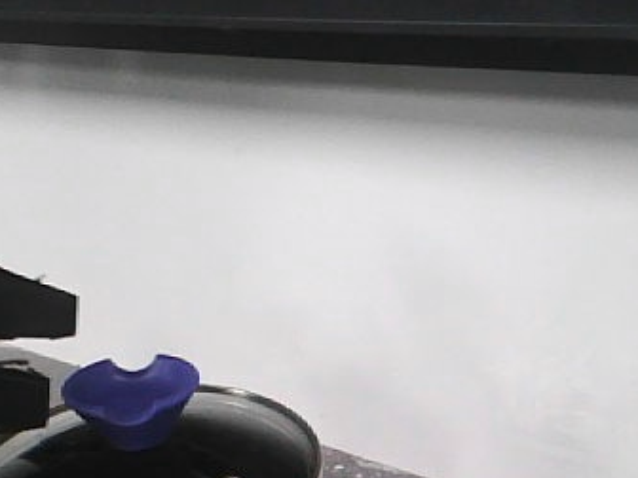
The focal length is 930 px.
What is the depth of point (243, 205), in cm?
66.8
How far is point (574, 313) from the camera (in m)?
0.553
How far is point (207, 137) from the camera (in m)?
0.664
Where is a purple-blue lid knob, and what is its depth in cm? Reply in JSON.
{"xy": [133, 404], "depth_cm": 40.5}
